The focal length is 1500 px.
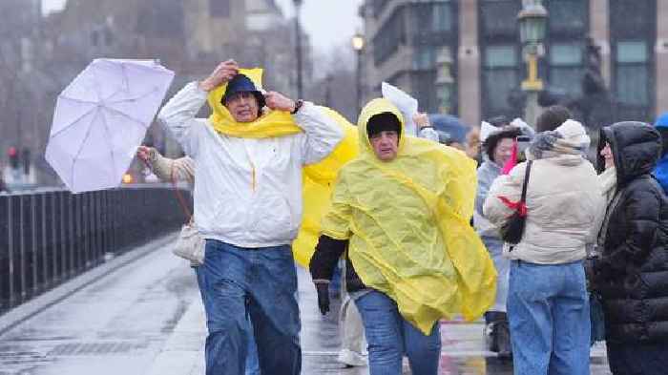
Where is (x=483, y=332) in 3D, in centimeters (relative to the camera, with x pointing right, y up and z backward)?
(121, -118, -1217)

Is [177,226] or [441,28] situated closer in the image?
[177,226]

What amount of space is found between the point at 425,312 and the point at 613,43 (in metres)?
61.4

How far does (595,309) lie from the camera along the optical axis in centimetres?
862

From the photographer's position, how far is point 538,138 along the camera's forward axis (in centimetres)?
853

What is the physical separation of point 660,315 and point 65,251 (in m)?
11.7

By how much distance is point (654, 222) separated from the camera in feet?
25.9

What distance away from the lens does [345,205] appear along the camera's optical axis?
7.95 m

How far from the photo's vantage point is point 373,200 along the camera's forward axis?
25.7ft

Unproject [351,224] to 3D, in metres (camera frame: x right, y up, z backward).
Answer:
(0.09, -0.20, -7.97)

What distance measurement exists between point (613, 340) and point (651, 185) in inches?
33.7

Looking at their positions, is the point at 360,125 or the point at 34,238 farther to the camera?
the point at 34,238

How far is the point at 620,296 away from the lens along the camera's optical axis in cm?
798

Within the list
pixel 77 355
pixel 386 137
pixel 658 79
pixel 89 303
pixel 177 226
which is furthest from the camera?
pixel 658 79

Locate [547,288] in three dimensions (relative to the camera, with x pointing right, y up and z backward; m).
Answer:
(1.20, -0.57, -8.45)

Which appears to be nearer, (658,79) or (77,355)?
(77,355)

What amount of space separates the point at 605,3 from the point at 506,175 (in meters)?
60.4

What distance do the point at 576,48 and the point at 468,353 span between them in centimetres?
5775

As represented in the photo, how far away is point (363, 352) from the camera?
36.3 feet

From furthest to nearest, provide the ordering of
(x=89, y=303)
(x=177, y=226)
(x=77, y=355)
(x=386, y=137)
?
1. (x=177, y=226)
2. (x=89, y=303)
3. (x=77, y=355)
4. (x=386, y=137)

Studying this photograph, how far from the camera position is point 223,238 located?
8117 mm

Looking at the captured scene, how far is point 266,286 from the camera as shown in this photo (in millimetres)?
8156

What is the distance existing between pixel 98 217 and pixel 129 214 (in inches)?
143
